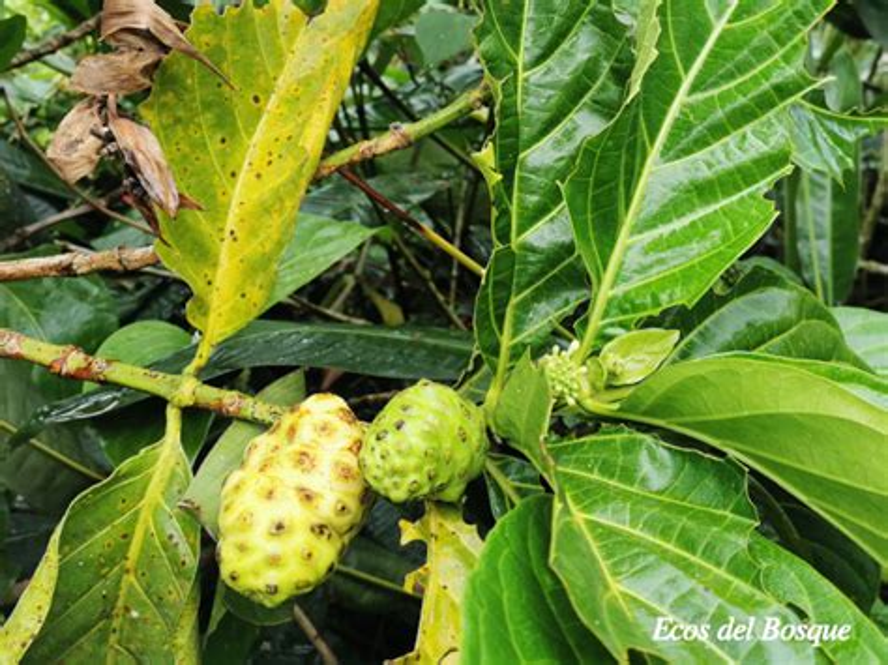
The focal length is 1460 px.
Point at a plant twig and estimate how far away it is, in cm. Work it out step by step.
Location: (403, 133)
Edge pixels: (315, 175), (486, 96)
Size in pixels = √((486 - 315)² + (175 - 96)²) = 188 px
Real size ≈ 8.6 cm
Distance = focal length · real size / size in pixels = 1460 · 8.6 / 188 = 66.8 cm
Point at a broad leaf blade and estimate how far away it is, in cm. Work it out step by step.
Location: (761, 323)
Edge pixels: (664, 317), (838, 326)
Size in pixels = √((838 - 664)² + (326 - 317)²) = 174 px
Real size ≈ 7.8 cm
Distance = focal length · real size / size in pixels = 1460 · 7.8 / 174 = 65.4 cm
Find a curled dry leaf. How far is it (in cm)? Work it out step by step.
Location: (145, 162)
Edge pixels: (111, 102), (177, 212)
Size in pixels = √((177 - 111)² + (212 - 102)²) = 128 px
Real size ≈ 5.2 cm
Distance = focal length · real size / size in pixels = 1460 · 5.2 / 128 = 59.3 cm
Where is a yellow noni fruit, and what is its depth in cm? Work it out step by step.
Location: (293, 502)
Edge pixels: (251, 598), (340, 398)
Size in pixels = √((340 - 251)² + (598 - 398)²) = 219 px
Real size ≈ 8.5 cm
Distance = focal length · real size / size in pixels = 1460 · 8.5 / 219 = 56.7 cm
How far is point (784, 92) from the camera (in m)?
0.606
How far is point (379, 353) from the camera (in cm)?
74.1
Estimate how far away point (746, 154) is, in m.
0.608
